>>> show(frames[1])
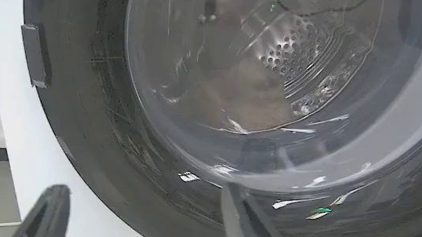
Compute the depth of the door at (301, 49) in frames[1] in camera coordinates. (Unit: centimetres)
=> 45.8
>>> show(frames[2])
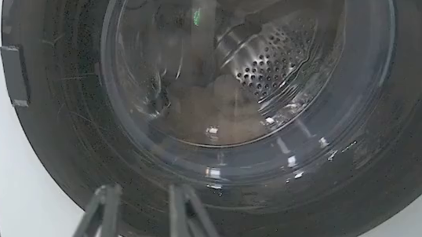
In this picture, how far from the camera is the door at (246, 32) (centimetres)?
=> 45.6
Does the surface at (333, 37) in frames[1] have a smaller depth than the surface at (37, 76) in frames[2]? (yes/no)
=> No
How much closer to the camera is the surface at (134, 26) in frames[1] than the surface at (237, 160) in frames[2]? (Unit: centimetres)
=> 8.2
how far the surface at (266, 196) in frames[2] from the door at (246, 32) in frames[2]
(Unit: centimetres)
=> 19.1
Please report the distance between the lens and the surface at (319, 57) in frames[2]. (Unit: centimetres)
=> 46.5
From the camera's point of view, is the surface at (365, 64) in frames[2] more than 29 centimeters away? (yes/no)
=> Yes
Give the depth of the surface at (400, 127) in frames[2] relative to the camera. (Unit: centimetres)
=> 43.7
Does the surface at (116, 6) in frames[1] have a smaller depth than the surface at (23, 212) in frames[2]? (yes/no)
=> Yes
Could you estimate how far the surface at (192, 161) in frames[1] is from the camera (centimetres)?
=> 47.2
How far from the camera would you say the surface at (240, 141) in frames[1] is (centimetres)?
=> 49.7
